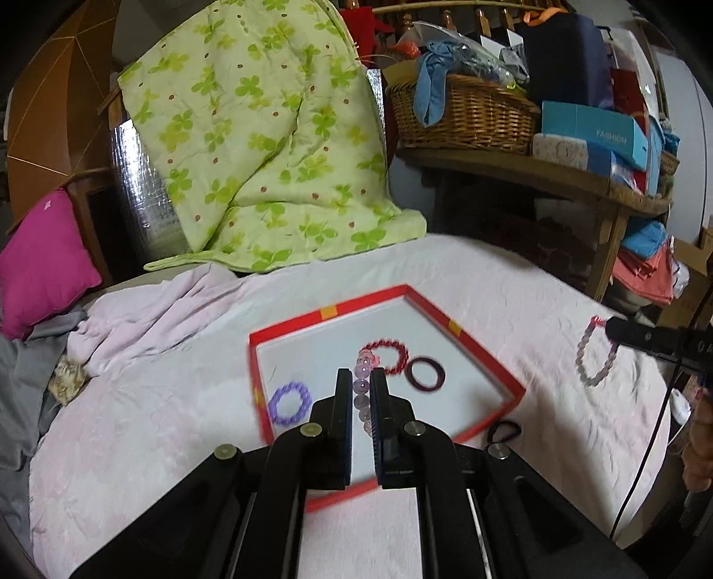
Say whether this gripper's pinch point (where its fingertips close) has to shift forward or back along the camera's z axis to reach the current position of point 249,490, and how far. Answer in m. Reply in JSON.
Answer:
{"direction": "back", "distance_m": 0.069}

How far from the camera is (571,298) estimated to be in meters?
0.42

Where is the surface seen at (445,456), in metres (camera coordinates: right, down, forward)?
(0.025, 0.041, 0.064)

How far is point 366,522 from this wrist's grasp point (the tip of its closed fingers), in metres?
0.16

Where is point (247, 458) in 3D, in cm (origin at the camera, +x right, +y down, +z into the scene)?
(-3.3, 4.6, 6.9)

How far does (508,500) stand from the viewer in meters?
0.04

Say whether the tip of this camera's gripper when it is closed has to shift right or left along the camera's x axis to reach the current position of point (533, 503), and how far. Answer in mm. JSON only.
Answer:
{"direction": "right", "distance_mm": 44}

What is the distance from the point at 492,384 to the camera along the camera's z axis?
0.951 feet

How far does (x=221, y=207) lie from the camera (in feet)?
2.36

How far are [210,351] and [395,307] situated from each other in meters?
0.32

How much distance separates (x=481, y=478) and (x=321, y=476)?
0.05m

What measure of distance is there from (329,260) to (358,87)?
644mm

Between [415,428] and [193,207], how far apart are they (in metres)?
0.87

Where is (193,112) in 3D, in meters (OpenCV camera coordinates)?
(-0.516, -0.612, 0.586)

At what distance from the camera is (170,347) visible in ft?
1.47

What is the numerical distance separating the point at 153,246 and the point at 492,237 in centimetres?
126.3

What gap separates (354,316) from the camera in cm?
42.5

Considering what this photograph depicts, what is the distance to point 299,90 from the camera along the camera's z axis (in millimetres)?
668

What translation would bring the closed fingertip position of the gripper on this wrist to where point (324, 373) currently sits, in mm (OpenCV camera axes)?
(-40, 49, 203)

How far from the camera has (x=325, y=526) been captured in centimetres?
18.2

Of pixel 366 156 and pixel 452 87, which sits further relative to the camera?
pixel 366 156

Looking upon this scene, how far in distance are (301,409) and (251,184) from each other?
708mm

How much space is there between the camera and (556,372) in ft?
0.95

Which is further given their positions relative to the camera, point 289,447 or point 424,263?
point 424,263

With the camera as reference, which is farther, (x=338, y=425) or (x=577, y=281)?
(x=577, y=281)

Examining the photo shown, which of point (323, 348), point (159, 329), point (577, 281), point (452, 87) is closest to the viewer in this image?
point (323, 348)

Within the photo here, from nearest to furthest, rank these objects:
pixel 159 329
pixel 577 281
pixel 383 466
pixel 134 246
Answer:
1. pixel 383 466
2. pixel 159 329
3. pixel 577 281
4. pixel 134 246
